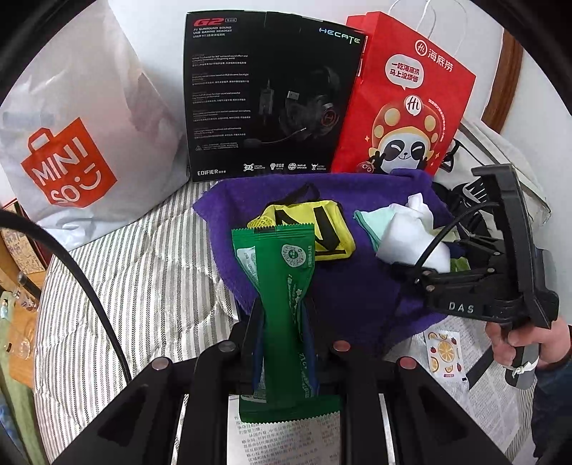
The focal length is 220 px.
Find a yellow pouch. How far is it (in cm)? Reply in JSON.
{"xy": [334, 241], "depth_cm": 21.5}
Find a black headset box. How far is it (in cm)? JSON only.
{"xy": [269, 81], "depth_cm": 19.6}
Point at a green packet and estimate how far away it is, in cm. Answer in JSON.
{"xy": [277, 255], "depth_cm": 12.2}
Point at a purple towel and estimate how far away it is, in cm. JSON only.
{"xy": [354, 293], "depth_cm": 20.1}
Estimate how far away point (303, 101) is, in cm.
22.4
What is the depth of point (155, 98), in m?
0.171
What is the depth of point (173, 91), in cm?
18.5
